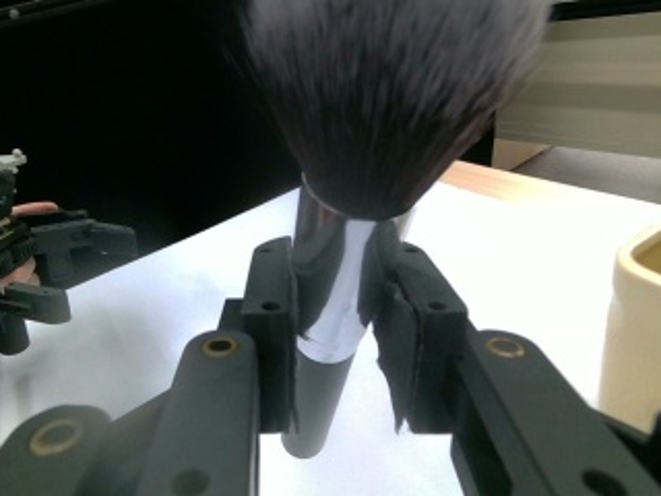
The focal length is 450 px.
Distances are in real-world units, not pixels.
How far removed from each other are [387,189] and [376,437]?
227 mm

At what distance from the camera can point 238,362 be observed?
0.06 metres

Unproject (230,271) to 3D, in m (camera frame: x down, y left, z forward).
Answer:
(0.025, 0.105, 0.462)

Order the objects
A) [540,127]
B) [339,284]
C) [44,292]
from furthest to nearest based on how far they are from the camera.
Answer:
1. [540,127]
2. [44,292]
3. [339,284]

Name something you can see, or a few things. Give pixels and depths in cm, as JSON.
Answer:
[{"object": "silver ferrule", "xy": [333, 296], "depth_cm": 9.1}]

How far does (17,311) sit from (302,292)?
0.26 metres

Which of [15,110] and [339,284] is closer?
[339,284]

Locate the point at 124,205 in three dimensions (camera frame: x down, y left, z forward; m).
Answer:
(-0.108, 0.524, 1.103)

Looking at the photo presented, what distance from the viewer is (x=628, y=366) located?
0.20 metres

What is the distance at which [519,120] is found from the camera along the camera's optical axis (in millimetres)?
1656

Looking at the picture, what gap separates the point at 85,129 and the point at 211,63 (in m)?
0.34

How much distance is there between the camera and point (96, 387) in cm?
34.9

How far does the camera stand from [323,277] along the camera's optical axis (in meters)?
0.09

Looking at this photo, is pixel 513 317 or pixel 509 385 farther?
pixel 513 317

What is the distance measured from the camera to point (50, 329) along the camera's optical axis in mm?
440

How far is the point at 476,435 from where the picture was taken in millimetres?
70

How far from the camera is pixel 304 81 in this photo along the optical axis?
6.3cm

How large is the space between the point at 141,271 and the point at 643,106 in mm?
1434
